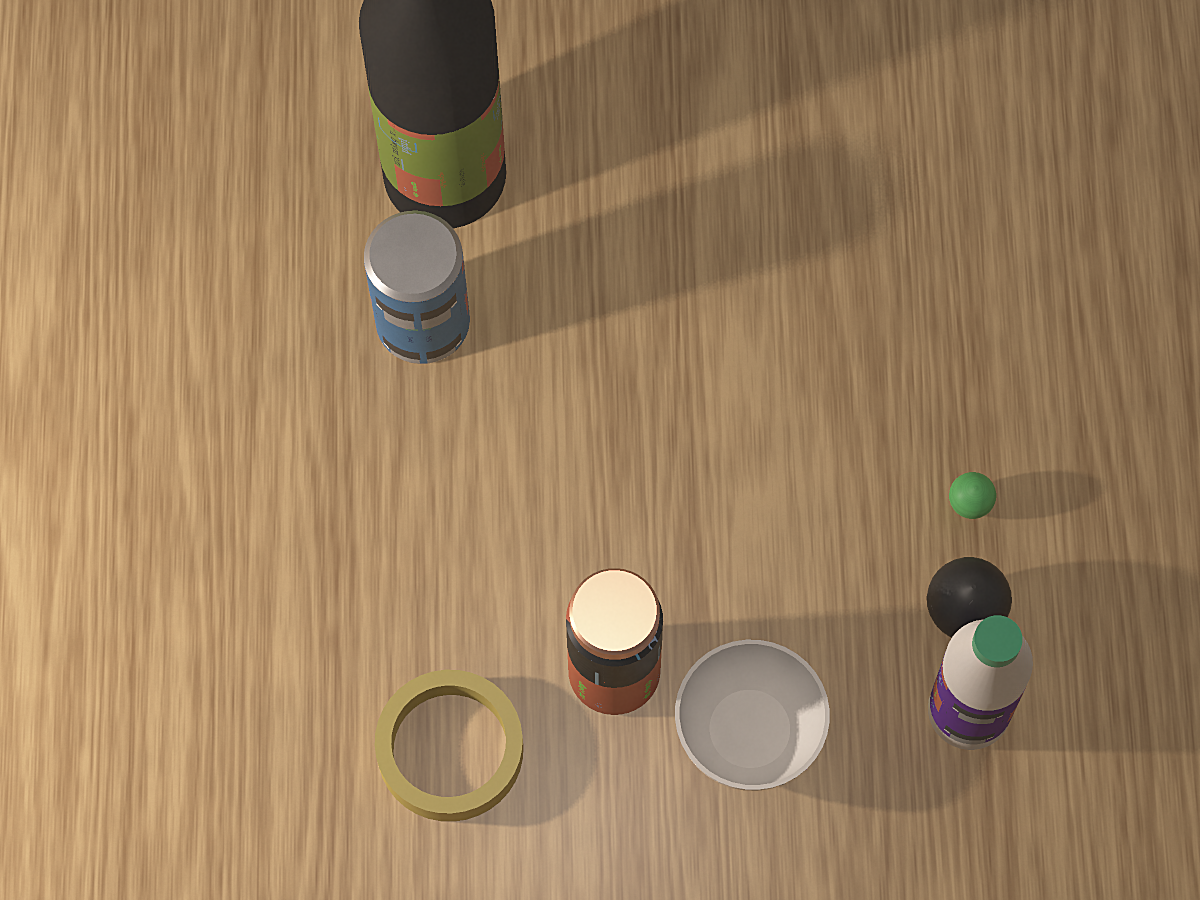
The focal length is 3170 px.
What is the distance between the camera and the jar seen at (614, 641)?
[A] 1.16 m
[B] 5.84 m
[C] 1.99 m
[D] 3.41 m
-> [C] 1.99 m
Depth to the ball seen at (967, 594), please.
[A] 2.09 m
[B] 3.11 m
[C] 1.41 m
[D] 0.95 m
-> [A] 2.09 m
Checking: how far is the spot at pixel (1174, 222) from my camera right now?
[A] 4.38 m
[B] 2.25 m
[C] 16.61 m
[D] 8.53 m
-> [B] 2.25 m
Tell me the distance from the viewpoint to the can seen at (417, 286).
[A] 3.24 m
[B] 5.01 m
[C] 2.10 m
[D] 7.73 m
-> [C] 2.10 m
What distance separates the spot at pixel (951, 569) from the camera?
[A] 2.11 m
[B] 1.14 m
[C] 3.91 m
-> [A] 2.11 m
